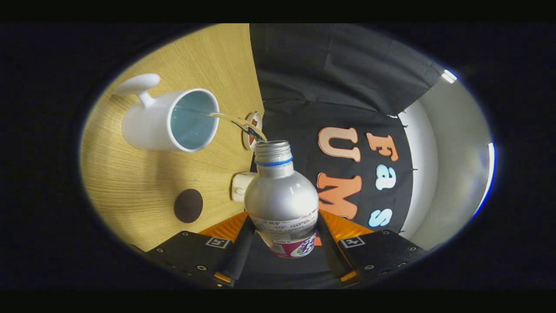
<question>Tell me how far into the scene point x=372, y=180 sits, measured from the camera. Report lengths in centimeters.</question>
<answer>86.6 centimeters.</answer>
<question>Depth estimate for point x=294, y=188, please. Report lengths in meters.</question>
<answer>0.104 meters from the camera.</answer>
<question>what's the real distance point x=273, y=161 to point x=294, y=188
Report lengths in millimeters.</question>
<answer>Roughly 27 millimeters in a straight line.</answer>
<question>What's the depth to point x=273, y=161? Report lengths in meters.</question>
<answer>0.101 meters from the camera.</answer>
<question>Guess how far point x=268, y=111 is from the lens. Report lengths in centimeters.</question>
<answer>It's about 96.7 centimeters away.</answer>
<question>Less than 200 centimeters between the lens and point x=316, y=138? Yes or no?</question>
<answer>yes</answer>
